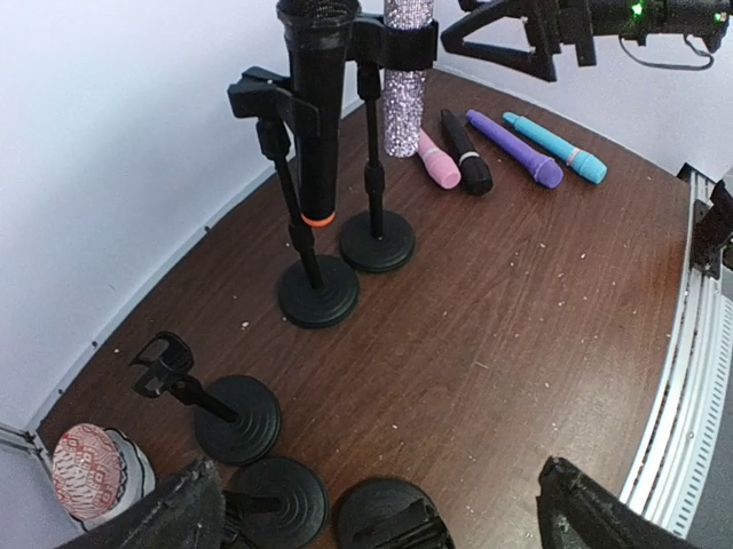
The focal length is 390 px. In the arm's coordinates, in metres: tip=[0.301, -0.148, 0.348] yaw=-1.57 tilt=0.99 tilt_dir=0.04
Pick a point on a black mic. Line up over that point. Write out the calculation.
Black mic: pixel (316, 23)
Spot straight below the gripper: (393, 501)
Offset right in the image ~ -0.034 m
Offset up in the image ~ 0.210 m
Image right, in the arm's axes = (cos(yaw), sin(yaw)) = (cos(-1.57), sin(-1.57)) = (0.001, -1.000)
Image up, in the arm's axes = (-sin(yaw), cos(yaw)) = (1.000, 0.001)
Move = offset right * image right + offset up * image up = -0.034 * (0.001, -1.000) + 0.210 * (1.000, 0.001) = (0.210, 0.034) m
Target = tip + move = (0.301, -0.148) + (0.210, 0.034) = (0.511, -0.114) m
Distance to move = sqrt(0.210**2 + 0.034**2) = 0.213 m
Already lined up (within 0.02 m)? 0.213 >= 0.02, so no
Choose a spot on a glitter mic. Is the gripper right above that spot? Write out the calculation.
Glitter mic: pixel (403, 96)
Spot straight below the gripper: (393, 501)
Offset right in the image ~ 0.016 m
Offset up in the image ~ 0.316 m
Image right, in the arm's axes = (cos(yaw), sin(yaw)) = (cos(-1.57), sin(-1.57)) = (0.001, -1.000)
Image up, in the arm's axes = (-sin(yaw), cos(yaw)) = (1.000, 0.001)
Move = offset right * image right + offset up * image up = 0.016 * (0.001, -1.000) + 0.316 * (1.000, 0.001) = (0.316, -0.016) m
Target = tip + move = (0.301, -0.148) + (0.316, -0.016) = (0.617, -0.164) m
Distance to move = sqrt(0.316**2 + (-0.016)**2) = 0.316 m
Lined up (within 0.02 m)? 0.316 >= 0.02, so no
